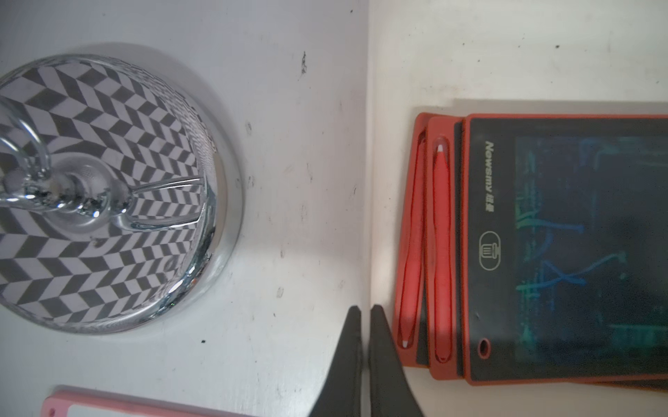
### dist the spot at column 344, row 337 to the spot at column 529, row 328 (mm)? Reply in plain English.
From the spot at column 344, row 337 to the spot at column 529, row 328 it is 100 mm.

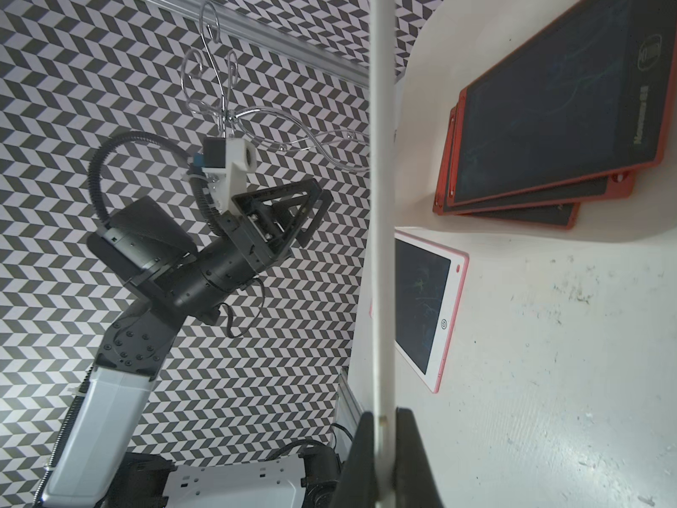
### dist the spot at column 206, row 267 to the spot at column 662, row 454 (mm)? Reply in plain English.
From the spot at column 206, row 267 to the spot at column 662, row 454 it is 392 mm.

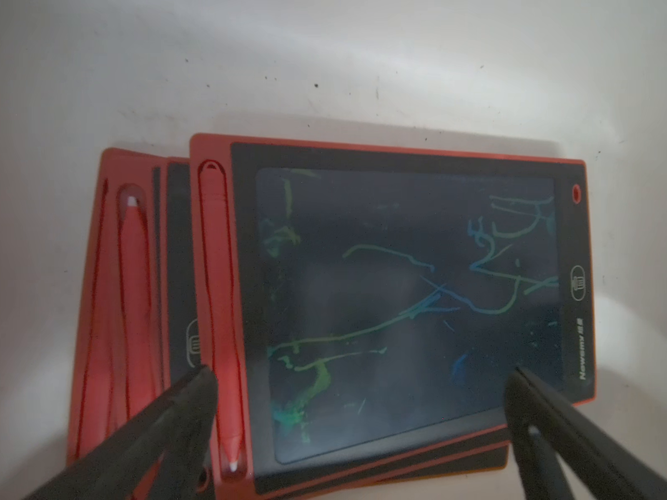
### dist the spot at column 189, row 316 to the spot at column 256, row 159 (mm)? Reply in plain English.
From the spot at column 189, row 316 to the spot at column 256, row 159 it is 64 mm.

